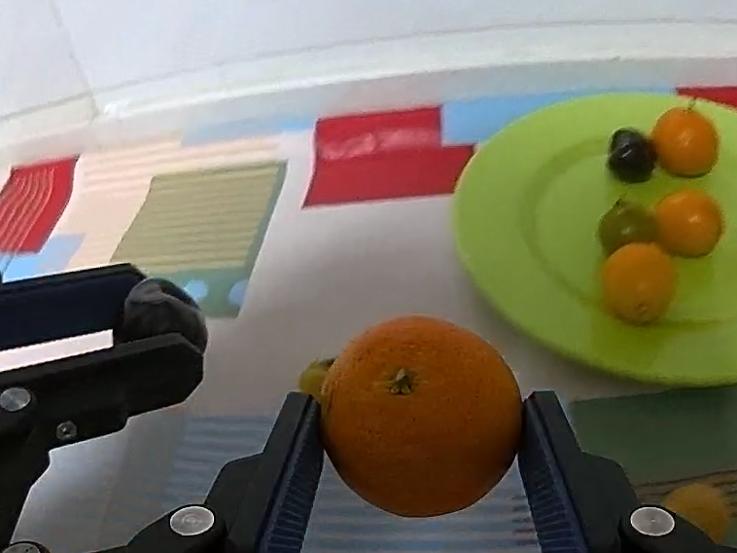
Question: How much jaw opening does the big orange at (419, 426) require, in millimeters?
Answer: Roughly 36 millimeters.

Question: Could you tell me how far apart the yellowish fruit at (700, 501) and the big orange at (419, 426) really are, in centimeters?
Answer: About 12.7 centimeters.

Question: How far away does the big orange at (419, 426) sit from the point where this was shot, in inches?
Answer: I'd say 3.9 inches.

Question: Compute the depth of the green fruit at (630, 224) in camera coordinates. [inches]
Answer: Approximately 10.5 inches.

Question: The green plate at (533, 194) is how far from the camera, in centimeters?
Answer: Estimated at 31.9 centimeters.

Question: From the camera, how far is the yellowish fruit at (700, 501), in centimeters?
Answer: Maybe 16.9 centimeters.

